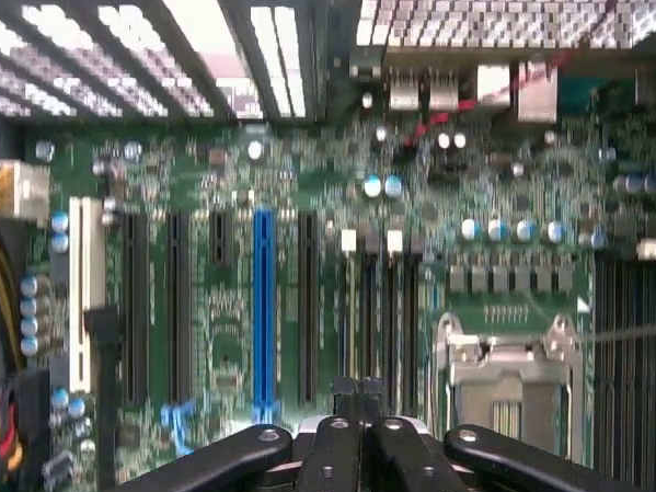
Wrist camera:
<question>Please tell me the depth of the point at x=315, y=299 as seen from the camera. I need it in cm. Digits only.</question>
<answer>20.0</answer>
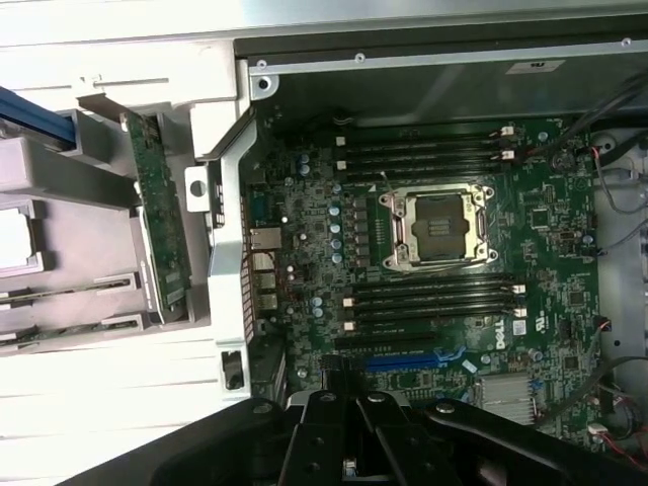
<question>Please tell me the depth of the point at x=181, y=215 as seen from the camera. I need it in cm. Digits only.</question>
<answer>36.5</answer>
